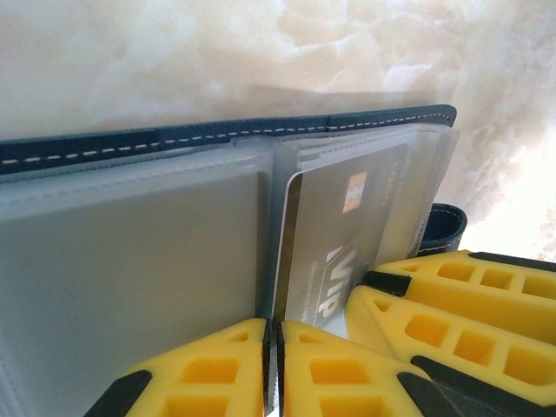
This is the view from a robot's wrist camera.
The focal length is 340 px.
Q1. What's the range from the camera to point (539, 326)? Round it.
A1. ~9 centimeters

Q2. Depth to point (413, 311), please. Round it.
A2. ~10 centimeters

Q3. How far is point (539, 326) from point (130, 84)? Round it.
A3. ~12 centimeters

Q4. Point (130, 84) closer than point (473, 299)? (yes/no)
A4. yes

Q5. Point (473, 299) and point (178, 334): distance? Round it.
A5. ~9 centimeters

Q6. How far into the scene is point (536, 66), counting from the camera? Round it.
A6. ~15 centimeters

Q7. Kindly provide the distance between point (544, 329) and point (413, 311). Round it.
A7. ~4 centimeters

Q8. From the viewpoint of this shot, is point (178, 334) under 3.8 centimeters away? (yes/no)
A8. no

